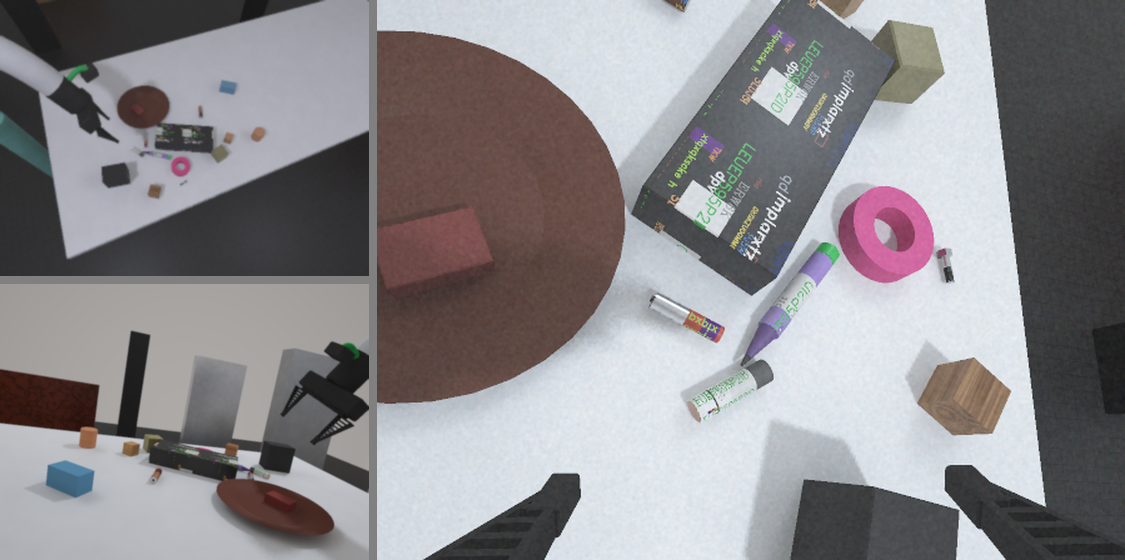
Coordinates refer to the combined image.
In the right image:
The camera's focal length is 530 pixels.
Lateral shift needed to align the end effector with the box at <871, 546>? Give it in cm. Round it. 5 cm right
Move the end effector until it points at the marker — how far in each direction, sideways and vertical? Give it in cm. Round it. 3 cm right, then 4 cm up
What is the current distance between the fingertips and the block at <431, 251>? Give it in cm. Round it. 19 cm
